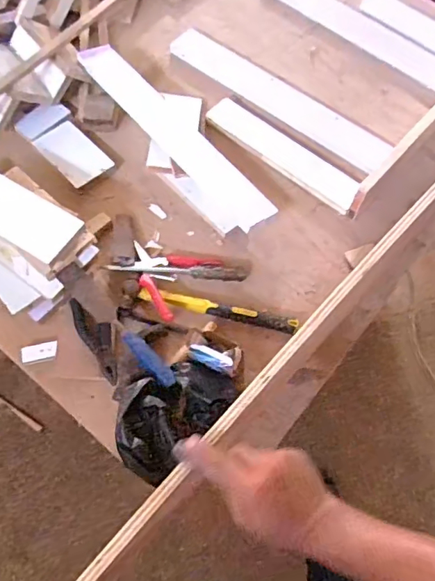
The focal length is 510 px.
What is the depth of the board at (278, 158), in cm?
96.3
